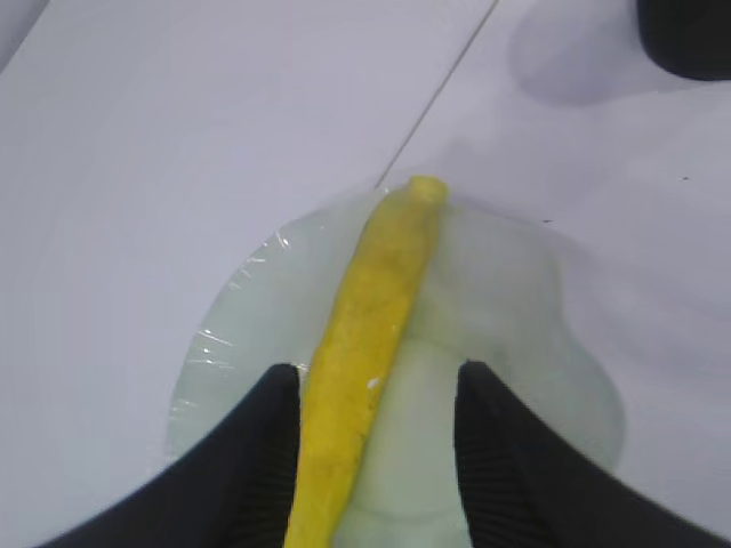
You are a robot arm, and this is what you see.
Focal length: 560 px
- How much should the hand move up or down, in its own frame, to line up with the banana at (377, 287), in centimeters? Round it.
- The up/down move of the end effector in its own frame that lines it up with the banana at (377, 287) is 4 cm down.
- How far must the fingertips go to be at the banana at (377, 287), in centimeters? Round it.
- Distance is 15 cm.
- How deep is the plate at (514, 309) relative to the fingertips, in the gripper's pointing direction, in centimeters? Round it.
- The plate at (514, 309): 15 cm.
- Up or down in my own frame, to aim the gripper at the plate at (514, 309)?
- In the gripper's own frame, pointing straight at the plate at (514, 309) requires the gripper to move down.
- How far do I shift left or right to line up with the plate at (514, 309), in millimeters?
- 69 mm to the right to line up with the plate at (514, 309).
